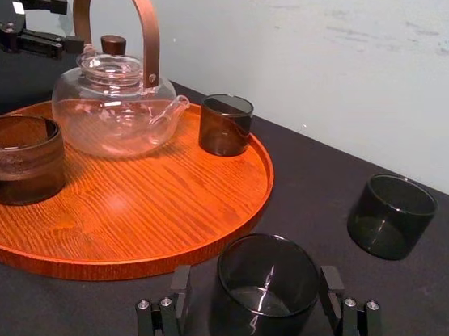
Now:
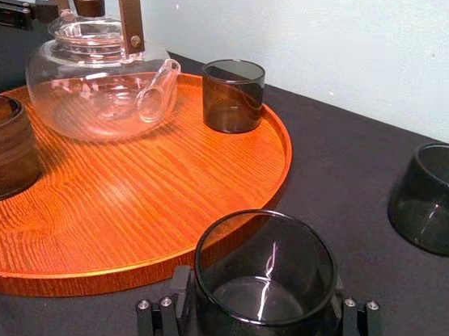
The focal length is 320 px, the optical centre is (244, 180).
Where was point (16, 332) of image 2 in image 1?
[65, 305]
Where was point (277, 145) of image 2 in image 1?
[261, 169]
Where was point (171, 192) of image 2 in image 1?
[176, 203]
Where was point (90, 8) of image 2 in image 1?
[114, 48]
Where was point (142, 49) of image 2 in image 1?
[156, 84]
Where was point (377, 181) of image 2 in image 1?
[340, 201]
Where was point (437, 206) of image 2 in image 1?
[383, 222]
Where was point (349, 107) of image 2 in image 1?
[320, 139]
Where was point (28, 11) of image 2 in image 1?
[61, 45]
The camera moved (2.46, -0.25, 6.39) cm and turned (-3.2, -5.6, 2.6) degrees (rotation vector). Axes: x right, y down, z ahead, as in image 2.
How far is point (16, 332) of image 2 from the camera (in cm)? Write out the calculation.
Match in image 1: (65, 305)
Lens distortion: small
Without the rotation = (65, 305) rotated by (3.2, 5.6, -2.6) degrees = (112, 286)
Parallax in x = 112 − 16 = 96 px
Pixels from centre = 112 − 244 = -132 px
Depth = (focal length × move right − pixels from centre × move ahead) / parallax = (320 × 2.46 − (-132) × 6.39) / 96 = (787.2 − (-843.48)) / 96 = 1630.68 / 96 = 17.0 cm
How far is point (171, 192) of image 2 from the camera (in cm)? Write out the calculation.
Match in image 1: (176, 203)
Lens distortion: small
Without the rotation = (176, 203) rotated by (3.2, 5.6, -2.6) degrees = (209, 187)
Parallax in x = 209 − 171 = 38 px
Pixels from centre = 209 − 244 = -35 px
Depth = (focal length × move right − pixels from centre × move ahead) / parallax = (320 × 2.46 − (-35) × 6.39) / 38 = (787.2 − (-223.65)) / 38 = 1010.85 / 38 = 26.6 cm
